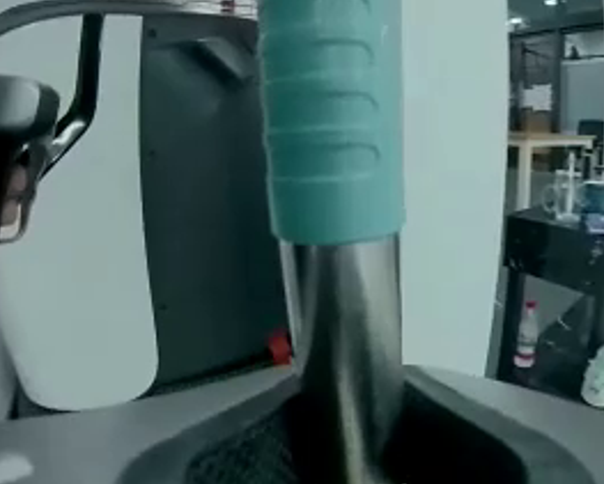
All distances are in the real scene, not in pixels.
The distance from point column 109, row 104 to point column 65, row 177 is 0.15 m.
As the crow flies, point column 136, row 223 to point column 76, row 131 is 0.20 m.
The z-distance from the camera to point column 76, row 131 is 0.56 m.
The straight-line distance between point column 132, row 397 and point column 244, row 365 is 0.25 m.
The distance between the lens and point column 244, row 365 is 0.81 m.
